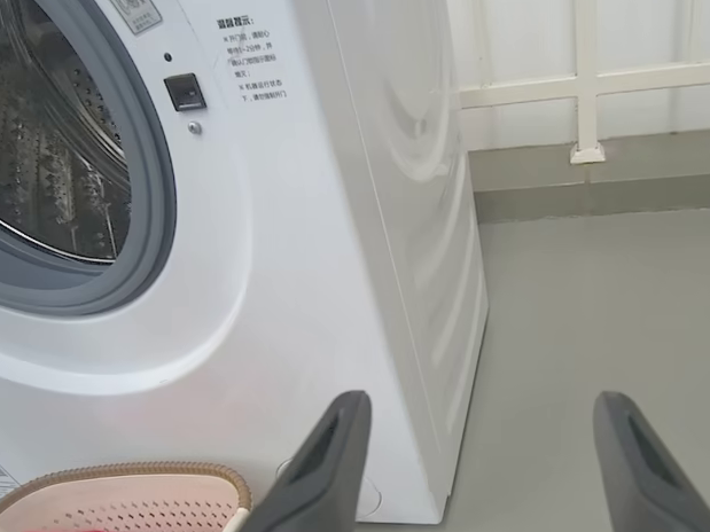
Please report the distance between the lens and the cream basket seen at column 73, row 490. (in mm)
594mm
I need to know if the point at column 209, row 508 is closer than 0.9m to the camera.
yep
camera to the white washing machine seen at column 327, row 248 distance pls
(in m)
0.392m
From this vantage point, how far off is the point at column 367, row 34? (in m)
0.419m
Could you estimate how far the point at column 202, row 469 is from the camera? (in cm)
53.9cm
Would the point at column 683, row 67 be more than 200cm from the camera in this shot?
nope
